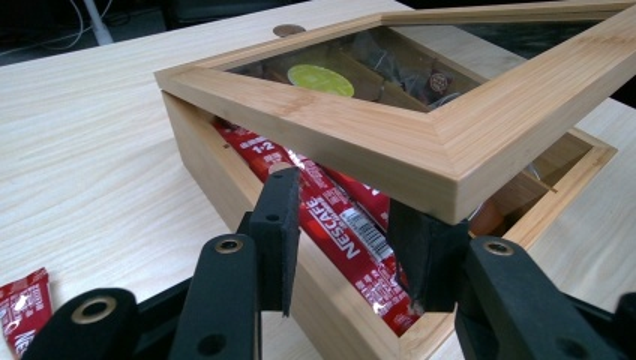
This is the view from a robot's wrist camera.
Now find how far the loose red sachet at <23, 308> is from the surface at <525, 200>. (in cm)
around 30.6 centimetres
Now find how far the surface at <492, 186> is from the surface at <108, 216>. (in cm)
around 26.0 centimetres
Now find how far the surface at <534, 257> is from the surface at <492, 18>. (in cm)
around 17.9 centimetres
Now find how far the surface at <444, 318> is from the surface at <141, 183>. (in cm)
around 24.2 centimetres
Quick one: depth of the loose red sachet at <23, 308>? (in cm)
around 18.5 centimetres
